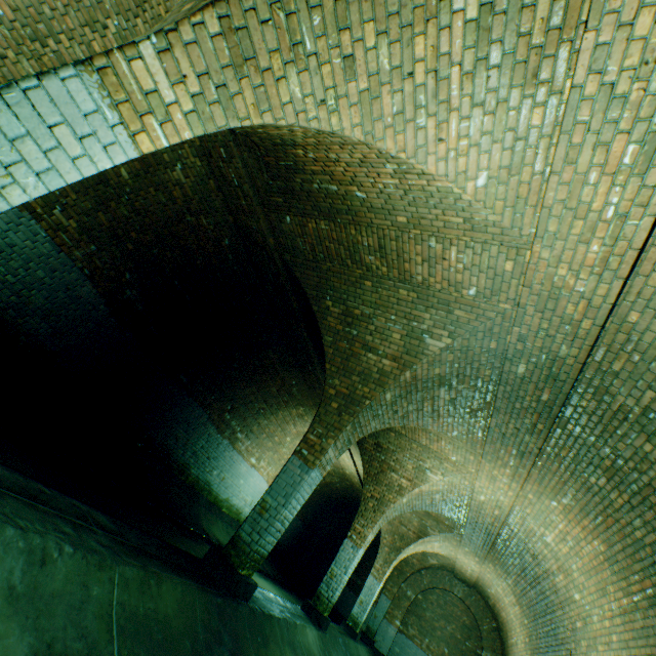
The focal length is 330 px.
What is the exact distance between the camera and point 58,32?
15.2 feet

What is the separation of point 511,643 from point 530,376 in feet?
42.9

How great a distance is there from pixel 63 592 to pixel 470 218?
4511 millimetres

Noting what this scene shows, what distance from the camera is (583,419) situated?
14.7 feet

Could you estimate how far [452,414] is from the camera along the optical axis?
6.10 m

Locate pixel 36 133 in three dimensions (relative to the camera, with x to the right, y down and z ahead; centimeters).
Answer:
(-145, -97, 164)

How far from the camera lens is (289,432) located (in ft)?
40.8

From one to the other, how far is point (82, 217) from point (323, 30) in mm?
5632

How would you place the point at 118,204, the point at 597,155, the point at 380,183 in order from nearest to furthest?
the point at 597,155 → the point at 380,183 → the point at 118,204

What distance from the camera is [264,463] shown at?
1260 cm

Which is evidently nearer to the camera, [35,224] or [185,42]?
[185,42]

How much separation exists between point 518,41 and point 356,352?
4.26 meters

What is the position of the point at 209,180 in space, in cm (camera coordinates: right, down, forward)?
(-216, -269, 599)

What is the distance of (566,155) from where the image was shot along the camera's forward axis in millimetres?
2695

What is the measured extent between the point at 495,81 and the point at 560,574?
9052mm

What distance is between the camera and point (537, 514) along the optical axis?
22.4ft

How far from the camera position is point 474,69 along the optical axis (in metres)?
2.59

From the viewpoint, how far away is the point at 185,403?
29.2 feet

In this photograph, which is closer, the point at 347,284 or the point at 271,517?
the point at 271,517

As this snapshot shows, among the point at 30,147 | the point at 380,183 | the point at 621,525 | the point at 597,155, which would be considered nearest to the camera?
the point at 30,147

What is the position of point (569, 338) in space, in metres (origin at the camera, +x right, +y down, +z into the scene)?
(2.77, 0.12, 3.77)

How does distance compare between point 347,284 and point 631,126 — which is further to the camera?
point 347,284

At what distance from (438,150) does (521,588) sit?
12.1 m
